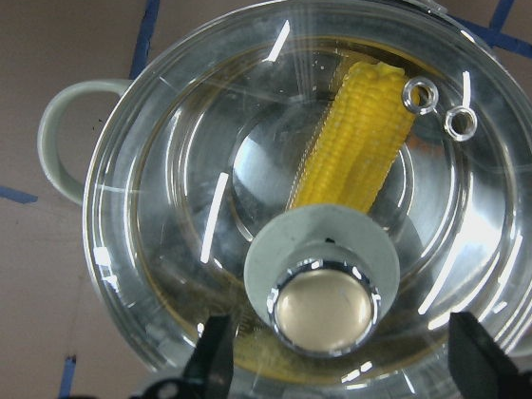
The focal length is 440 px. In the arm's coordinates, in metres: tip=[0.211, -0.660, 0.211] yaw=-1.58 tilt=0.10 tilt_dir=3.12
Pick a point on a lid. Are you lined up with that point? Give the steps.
Lid: pixel (205, 142)
Where the gripper would land: (336, 315)
Gap right in the picture ≈ -0.078 m
Gap up in the picture ≈ 0.048 m
Picture right, in the arm's axes = (cos(yaw), sin(yaw)) = (cos(-1.58), sin(-1.58)) = (-0.009, -1.000)
Picture up, in the arm's axes = (-sin(yaw), cos(yaw)) = (1.000, -0.009)
Move = gap right × picture right + gap up × picture up = -0.078 × (-0.009, -1.000) + 0.048 × (1.000, -0.009) = (0.049, 0.078) m
Goal = tip + move = (0.211, -0.660) + (0.049, 0.078) = (0.260, -0.582) m
Distance to move = √(0.049² + 0.078²) = 0.092 m
Lined up (within 0.02 m)? 0.092 ≥ 0.02, so no
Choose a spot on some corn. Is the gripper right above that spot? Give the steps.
Corn: pixel (368, 123)
Where the gripper would land: (336, 315)
Gap right in the picture ≈ 0.023 m
Gap up in the picture ≈ 0.063 m
Picture right, in the arm's axes = (cos(yaw), sin(yaw)) = (cos(-1.58), sin(-1.58)) = (-0.009, -1.000)
Picture up, in the arm's axes = (-sin(yaw), cos(yaw)) = (1.000, -0.009)
Move = gap right × picture right + gap up × picture up = 0.023 × (-0.009, -1.000) + 0.063 × (1.000, -0.009) = (0.063, -0.024) m
Goal = tip + move = (0.211, -0.660) + (0.063, -0.024) = (0.274, -0.684) m
Distance to move = √(0.063² + (-0.024)²) = 0.067 m
Lined up (within 0.02 m)? 0.067 ≥ 0.02, so no
